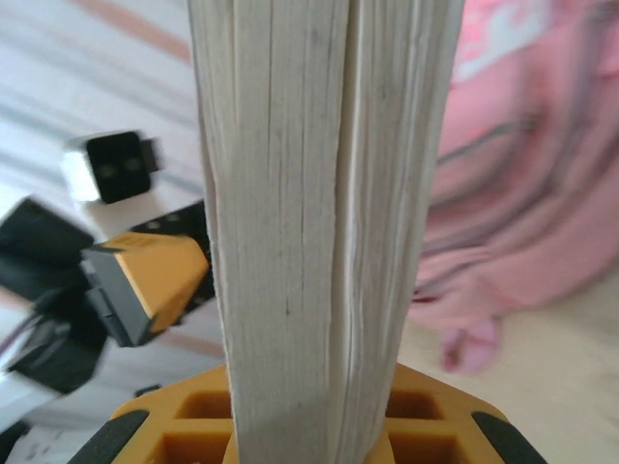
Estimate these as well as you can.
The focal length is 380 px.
Depth order question: does the surface at <322, 112> come after the surface at <128, 127> going away from the camera? -> no
Work out how much farther the surface at <569, 412> lies from the camera than the surface at <209, 423> does. Reply in plain English. -> Looks like 190 mm.
Between the surface at <574, 217> and the surface at <93, 215>, what's closest to the camera? Reply in plain English. -> The surface at <93, 215> is closer to the camera.
Measure how far the surface at <322, 112> and the surface at <128, 127> are from each other. Reply in plain English. -> Close to 698 mm.
Measure the surface at <93, 215> to the surface at <574, 217>, straight line. Reply in plain English. -> Roughly 311 mm in a straight line.
I'd like to know the distance between the surface at <487, 319> and the surface at <569, 412>. Reply in plain English. -> It's about 82 mm.
